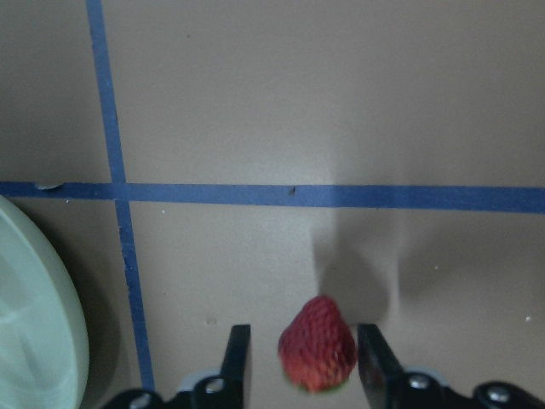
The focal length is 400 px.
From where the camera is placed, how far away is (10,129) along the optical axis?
0.237 metres

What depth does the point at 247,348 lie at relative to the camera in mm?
139

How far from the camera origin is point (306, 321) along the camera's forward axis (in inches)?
6.51

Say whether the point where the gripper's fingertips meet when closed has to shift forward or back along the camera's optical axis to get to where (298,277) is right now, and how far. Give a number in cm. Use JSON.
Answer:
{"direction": "forward", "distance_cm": 3.1}

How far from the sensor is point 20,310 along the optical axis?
10.17 inches

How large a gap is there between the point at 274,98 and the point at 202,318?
4.88 inches

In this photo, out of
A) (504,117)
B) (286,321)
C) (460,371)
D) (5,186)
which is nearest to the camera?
(504,117)

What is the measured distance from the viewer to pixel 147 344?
0.236 meters

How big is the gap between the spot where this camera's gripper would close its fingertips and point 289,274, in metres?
0.041

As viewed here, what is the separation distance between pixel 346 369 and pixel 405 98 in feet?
0.358

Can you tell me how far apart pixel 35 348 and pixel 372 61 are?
0.884 feet

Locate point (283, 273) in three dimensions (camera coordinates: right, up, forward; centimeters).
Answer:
(0.5, -3.4, 19.4)

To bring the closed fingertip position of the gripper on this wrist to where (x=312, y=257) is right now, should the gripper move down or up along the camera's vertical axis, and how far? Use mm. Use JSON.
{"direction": "up", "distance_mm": 33}

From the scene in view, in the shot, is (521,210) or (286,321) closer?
(521,210)

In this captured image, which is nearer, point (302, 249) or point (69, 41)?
point (302, 249)

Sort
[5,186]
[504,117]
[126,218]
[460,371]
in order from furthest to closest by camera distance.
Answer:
[5,186]
[126,218]
[460,371]
[504,117]

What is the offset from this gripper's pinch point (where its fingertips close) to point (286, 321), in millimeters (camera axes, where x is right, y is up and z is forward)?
(-6, -1, 39)

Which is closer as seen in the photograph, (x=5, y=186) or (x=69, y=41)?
(x=69, y=41)

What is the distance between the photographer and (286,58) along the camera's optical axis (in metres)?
0.171

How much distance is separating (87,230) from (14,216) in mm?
38

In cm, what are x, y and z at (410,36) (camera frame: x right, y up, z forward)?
(5.3, 6.5, 15.2)

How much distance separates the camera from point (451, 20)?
14.6cm

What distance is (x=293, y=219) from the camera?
0.186 metres

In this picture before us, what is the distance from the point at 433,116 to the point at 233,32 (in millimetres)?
93

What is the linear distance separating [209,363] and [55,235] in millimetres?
122

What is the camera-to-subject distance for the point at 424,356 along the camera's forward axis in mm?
179

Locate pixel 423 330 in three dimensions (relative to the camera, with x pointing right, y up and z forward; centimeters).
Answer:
(6.7, -5.5, 17.6)
